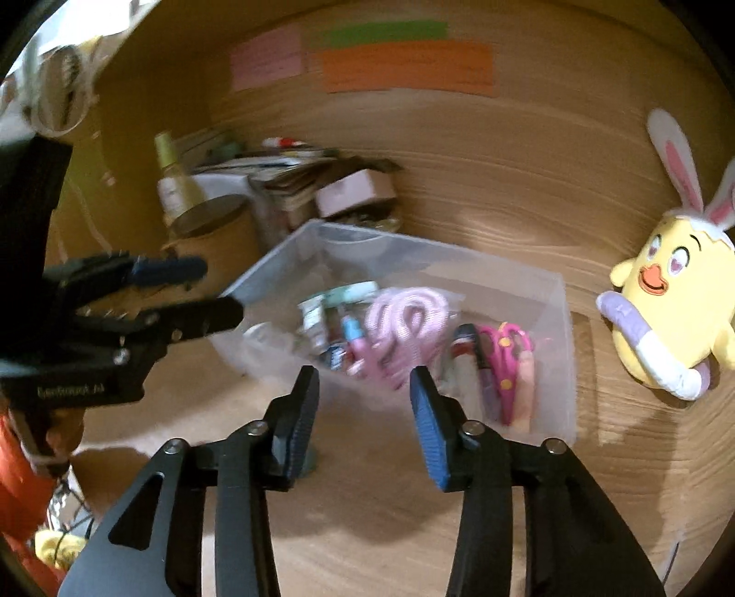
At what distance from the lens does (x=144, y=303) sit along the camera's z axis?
336mm

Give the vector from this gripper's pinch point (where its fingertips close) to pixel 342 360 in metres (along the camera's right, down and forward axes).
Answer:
(-0.016, 0.005, 0.078)

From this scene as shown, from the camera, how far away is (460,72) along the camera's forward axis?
21.0 cm

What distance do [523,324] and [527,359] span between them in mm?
57

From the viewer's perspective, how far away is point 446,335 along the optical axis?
0.716 feet

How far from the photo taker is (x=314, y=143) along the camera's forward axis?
0.346 m

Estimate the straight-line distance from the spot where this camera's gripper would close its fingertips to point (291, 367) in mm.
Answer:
61

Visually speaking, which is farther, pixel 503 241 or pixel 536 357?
pixel 503 241

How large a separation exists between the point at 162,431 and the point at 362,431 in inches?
7.33

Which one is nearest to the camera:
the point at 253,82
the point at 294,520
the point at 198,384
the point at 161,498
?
the point at 161,498

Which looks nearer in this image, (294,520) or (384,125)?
(294,520)

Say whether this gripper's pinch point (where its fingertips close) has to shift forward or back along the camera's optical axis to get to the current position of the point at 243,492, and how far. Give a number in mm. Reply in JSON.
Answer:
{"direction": "back", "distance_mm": 79}

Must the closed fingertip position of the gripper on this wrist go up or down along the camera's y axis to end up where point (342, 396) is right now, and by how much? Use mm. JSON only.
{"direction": "down", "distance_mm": 20}

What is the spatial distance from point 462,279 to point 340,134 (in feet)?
0.802

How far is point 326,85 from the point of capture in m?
0.281

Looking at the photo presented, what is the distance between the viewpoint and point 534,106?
198 millimetres

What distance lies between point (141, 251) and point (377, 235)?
394 mm

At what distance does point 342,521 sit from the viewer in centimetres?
14.7

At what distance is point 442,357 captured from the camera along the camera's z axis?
0.679ft

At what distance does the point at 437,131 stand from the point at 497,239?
15.1 cm

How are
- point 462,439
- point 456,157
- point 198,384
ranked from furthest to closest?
1. point 456,157
2. point 198,384
3. point 462,439

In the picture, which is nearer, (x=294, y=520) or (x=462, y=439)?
(x=462, y=439)

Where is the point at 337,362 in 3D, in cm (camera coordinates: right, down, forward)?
(-1.9, 4.3, 20.7)

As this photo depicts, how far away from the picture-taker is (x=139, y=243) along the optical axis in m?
0.351

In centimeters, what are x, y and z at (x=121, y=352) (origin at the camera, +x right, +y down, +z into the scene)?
(-8.4, 1.7, 7.1)

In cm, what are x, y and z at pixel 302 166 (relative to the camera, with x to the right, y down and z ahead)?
(-6.5, -15.1, 27.8)

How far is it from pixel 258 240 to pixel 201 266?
0.465 feet
